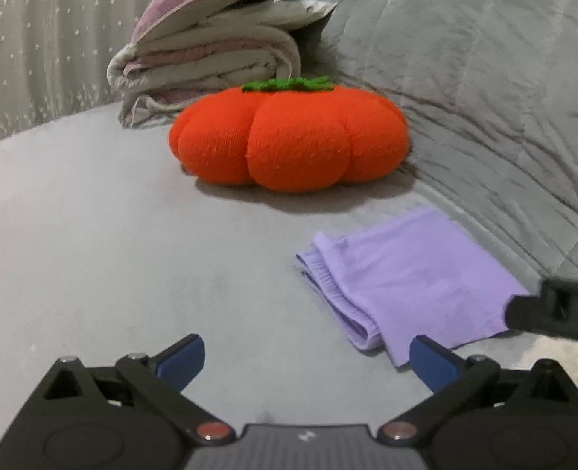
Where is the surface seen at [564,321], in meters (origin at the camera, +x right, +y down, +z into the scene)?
(0.091, 0.026, 0.073)

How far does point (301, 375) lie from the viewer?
0.22 m

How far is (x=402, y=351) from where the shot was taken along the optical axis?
218 millimetres

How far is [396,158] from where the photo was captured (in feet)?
1.32

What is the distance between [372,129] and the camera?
14.90 inches

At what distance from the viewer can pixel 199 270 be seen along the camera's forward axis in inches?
12.05

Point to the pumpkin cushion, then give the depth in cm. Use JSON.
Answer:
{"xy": [288, 148], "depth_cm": 35.5}

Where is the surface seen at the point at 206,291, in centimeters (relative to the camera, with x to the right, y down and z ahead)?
(-7.6, 5.1, 28.4)

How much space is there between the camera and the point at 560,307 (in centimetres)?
7.7

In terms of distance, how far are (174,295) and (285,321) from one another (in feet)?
0.35

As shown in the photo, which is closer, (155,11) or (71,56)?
(155,11)

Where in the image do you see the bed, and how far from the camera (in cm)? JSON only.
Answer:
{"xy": [96, 238], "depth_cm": 34.8}

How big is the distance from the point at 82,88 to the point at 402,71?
2.08 m

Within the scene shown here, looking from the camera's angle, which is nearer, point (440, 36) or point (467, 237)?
point (467, 237)

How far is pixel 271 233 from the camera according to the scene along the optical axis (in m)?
0.36

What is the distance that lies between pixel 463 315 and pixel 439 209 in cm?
17.8

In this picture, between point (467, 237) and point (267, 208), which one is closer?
point (467, 237)

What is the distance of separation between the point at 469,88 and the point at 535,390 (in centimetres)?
48.9

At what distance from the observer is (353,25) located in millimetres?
664
